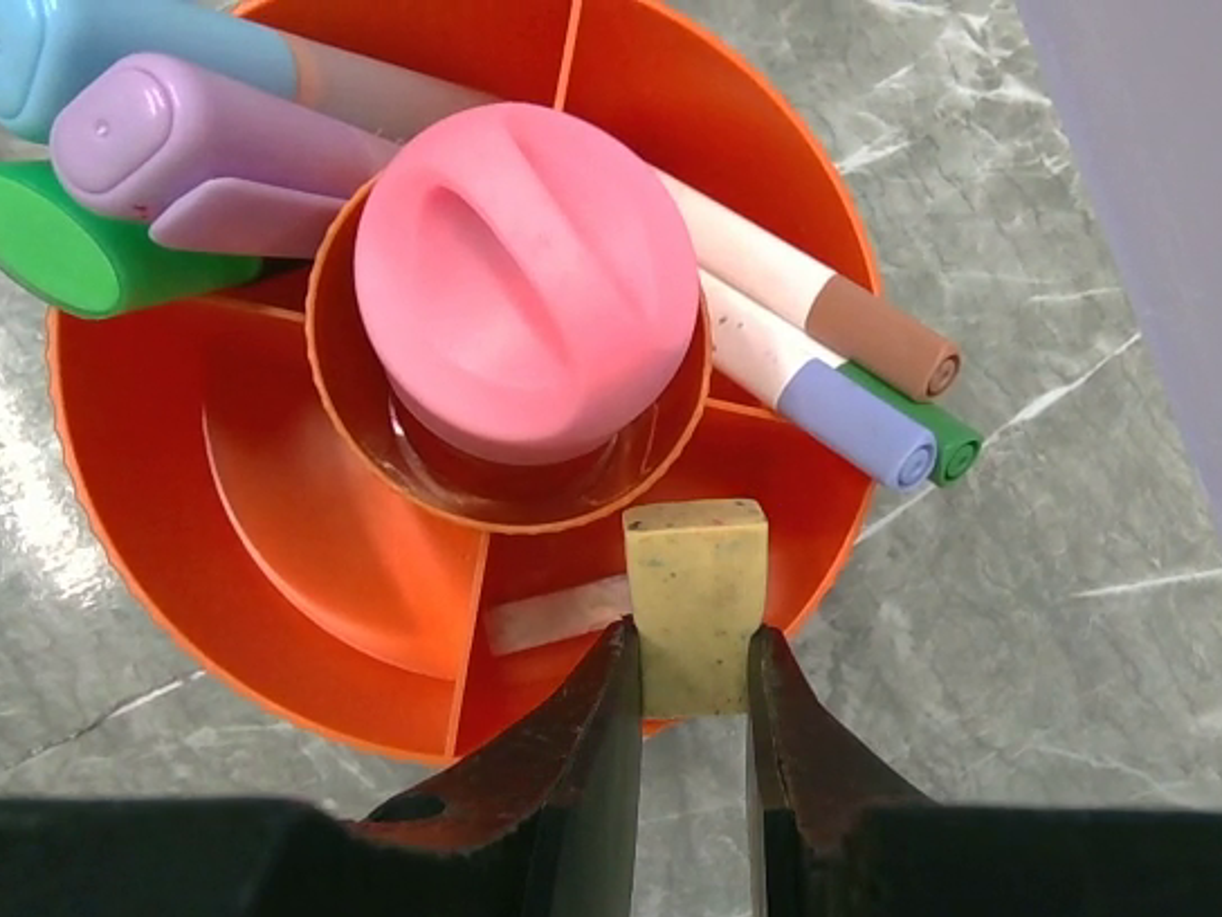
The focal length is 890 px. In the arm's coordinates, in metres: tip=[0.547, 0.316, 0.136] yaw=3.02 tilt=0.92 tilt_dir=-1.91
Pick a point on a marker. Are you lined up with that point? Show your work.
Marker: at (52, 43)
Going straight down, the gripper lands at: (695, 644)
Error right in the image ≈ -0.088 m
Error up in the image ≈ 0.080 m
Image right, in the arm's axes = (cos(yaw), sin(yaw)) = (cos(3.02), sin(3.02)) = (-0.993, 0.121)
Image up, in the arm's axes = (-sin(yaw), cos(yaw)) = (-0.121, -0.993)
Move = error right * image right + error up * image up = -0.088 * (-0.993, 0.121) + 0.080 * (-0.121, -0.993) = (0.078, -0.090) m
Target = tip + move = (0.547, 0.316) + (0.078, -0.090) = (0.625, 0.226) m
Distance to move = sqrt(0.078^2 + (-0.090)^2) = 0.119 m
Lined up (within 0.02 m)? 0.119 >= 0.02, so no
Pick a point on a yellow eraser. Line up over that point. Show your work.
Yellow eraser: at (697, 556)
Going straight down, the gripper lands at: (695, 644)
Error right in the image ≈ -0.002 m
Error up in the image ≈ 0.015 m
Image right, in the arm's axes = (cos(yaw), sin(yaw)) = (cos(3.02), sin(3.02)) = (-0.993, 0.121)
Image up, in the arm's axes = (-sin(yaw), cos(yaw)) = (-0.121, -0.993)
Move = error right * image right + error up * image up = -0.002 * (-0.993, 0.121) + 0.015 * (-0.121, -0.993) = (0.000, -0.015) m
Target = tip + move = (0.547, 0.316) + (0.000, -0.015) = (0.547, 0.301) m
Distance to move = sqrt(0.000^2 + (-0.015)^2) = 0.015 m
Already lined up (within 0.02 m)? 0.015 < 0.02, so yes
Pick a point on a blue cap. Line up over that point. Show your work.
Blue cap: at (827, 405)
Going straight down, the gripper lands at: (695, 644)
Error right in the image ≈ 0.026 m
Error up in the image ≈ 0.042 m
Image right, in the arm's axes = (cos(yaw), sin(yaw)) = (cos(3.02), sin(3.02)) = (-0.993, 0.121)
Image up, in the arm's axes = (-sin(yaw), cos(yaw)) = (-0.121, -0.993)
Move = error right * image right + error up * image up = 0.026 * (-0.993, 0.121) + 0.042 * (-0.121, -0.993) = (-0.031, -0.039) m
Target = tip + move = (0.547, 0.316) + (-0.031, -0.039) = (0.516, 0.277) m
Distance to move = sqrt((-0.031)^2 + (-0.039)^2) = 0.050 m
Already lined up (within 0.02 m)? 0.050 >= 0.02, so no
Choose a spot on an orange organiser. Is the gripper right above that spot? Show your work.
Orange organiser: at (329, 578)
Going straight down, the gripper lands at: (695, 644)
Error right in the image ≈ -0.071 m
Error up in the image ≈ 0.009 m
Image right, in the arm's axes = (cos(yaw), sin(yaw)) = (cos(3.02), sin(3.02)) = (-0.993, 0.121)
Image up, in the arm's axes = (-sin(yaw), cos(yaw)) = (-0.121, -0.993)
Move = error right * image right + error up * image up = -0.071 * (-0.993, 0.121) + 0.009 * (-0.121, -0.993) = (0.069, -0.018) m
Target = tip + move = (0.547, 0.316) + (0.069, -0.018) = (0.616, 0.298) m
Distance to move = sqrt(0.069^2 + (-0.018)^2) = 0.071 m
Lined up (within 0.02 m)? 0.071 >= 0.02, so no
